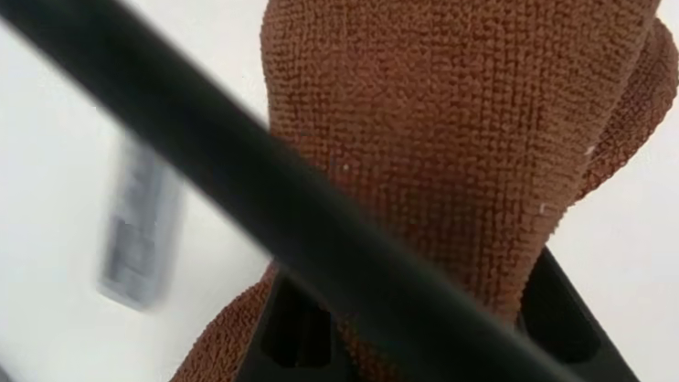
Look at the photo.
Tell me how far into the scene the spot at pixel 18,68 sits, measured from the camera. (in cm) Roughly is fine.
35 cm
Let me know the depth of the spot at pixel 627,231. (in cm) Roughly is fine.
24 cm
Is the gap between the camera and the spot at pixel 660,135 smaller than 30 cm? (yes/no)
yes
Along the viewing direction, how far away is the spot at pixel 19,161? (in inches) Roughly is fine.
14 in
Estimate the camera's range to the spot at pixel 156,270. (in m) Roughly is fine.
0.31 m
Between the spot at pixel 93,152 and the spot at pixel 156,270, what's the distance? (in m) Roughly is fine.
0.08 m
